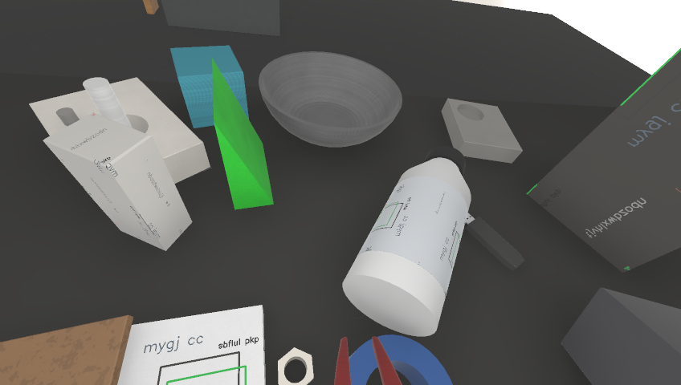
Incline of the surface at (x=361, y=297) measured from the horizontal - 90°
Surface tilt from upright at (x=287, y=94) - 43°
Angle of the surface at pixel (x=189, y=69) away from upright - 90°
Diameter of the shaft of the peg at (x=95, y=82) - 0.010 m
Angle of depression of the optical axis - 50°
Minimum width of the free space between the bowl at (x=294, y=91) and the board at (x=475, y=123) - 0.069 m
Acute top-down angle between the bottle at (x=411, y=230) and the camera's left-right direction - 62°
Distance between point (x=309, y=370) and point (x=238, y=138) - 0.131 m
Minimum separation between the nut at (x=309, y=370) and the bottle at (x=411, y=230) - 0.033 m
